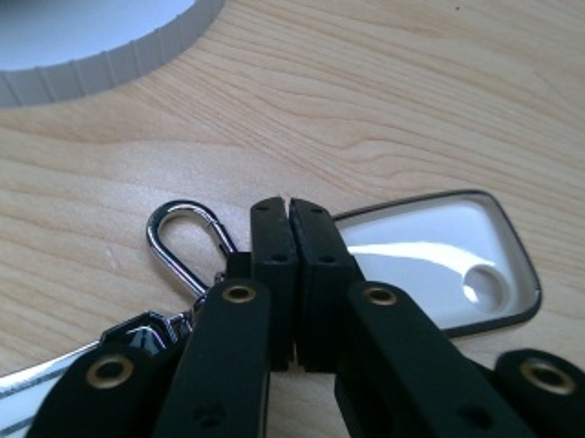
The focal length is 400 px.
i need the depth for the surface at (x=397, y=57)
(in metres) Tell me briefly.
0.169 m or so.

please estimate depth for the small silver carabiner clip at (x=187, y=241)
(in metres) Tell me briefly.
0.116 m, roughly.

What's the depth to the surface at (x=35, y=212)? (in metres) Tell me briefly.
Roughly 0.109 m from the viewpoint.

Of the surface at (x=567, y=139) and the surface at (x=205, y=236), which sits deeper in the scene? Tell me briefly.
The surface at (x=567, y=139) is deeper.

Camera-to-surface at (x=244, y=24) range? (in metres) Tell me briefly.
I'd estimate 0.160 m.

